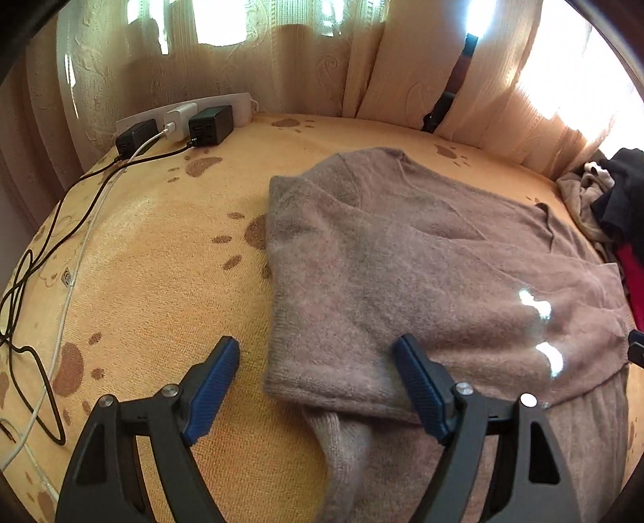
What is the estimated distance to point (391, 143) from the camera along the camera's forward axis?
0.283m

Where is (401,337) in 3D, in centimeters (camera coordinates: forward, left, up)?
(10.7, -3.9, -2.9)

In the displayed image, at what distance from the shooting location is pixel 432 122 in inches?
12.13

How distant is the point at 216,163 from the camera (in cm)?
23.1

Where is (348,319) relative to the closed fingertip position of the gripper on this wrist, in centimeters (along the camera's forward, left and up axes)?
(-1.7, -1.5, 1.4)

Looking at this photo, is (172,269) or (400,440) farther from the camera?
(172,269)

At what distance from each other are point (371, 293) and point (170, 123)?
0.318 meters

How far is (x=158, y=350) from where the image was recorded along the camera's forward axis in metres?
0.114

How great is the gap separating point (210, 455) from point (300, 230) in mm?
134

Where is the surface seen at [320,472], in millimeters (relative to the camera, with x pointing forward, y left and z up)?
(85, -2, -89)

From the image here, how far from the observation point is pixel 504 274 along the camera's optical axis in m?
0.146

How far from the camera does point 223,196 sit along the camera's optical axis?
0.640ft

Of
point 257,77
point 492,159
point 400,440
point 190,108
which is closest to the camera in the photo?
point 400,440

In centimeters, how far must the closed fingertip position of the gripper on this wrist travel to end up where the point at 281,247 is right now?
5.5

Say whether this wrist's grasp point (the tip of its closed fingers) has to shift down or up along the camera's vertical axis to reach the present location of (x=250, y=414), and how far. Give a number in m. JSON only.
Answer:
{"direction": "down", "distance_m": 0.031}

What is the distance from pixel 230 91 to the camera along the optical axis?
0.965 ft

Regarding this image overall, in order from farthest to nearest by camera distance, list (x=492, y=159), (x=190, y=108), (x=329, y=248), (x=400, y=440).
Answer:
(x=492, y=159) > (x=190, y=108) > (x=329, y=248) > (x=400, y=440)

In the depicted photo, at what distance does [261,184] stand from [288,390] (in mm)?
175

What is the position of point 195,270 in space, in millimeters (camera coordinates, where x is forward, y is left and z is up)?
(147, 79, 2)

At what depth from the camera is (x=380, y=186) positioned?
195 mm

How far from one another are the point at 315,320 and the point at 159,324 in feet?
0.310

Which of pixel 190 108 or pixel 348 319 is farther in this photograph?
pixel 190 108

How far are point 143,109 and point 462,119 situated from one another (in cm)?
57.6

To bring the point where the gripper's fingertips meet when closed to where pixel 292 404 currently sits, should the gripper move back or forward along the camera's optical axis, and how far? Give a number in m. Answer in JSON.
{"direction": "back", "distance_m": 0.026}

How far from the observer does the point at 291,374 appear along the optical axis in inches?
3.60

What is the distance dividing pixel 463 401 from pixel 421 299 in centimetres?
6.5

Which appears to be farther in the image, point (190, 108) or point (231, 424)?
point (190, 108)
